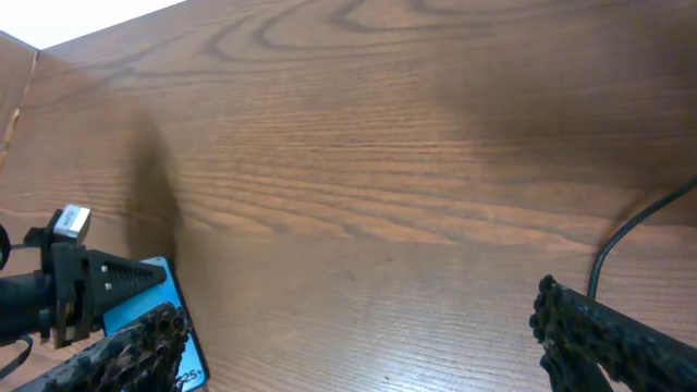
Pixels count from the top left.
**Question:** Lateral offset direction of the phone relative to the TCP: left or right?
**Answer:** left

**Question:** how far ahead along the gripper direction is the phone
**Answer:** about 23.4 centimetres

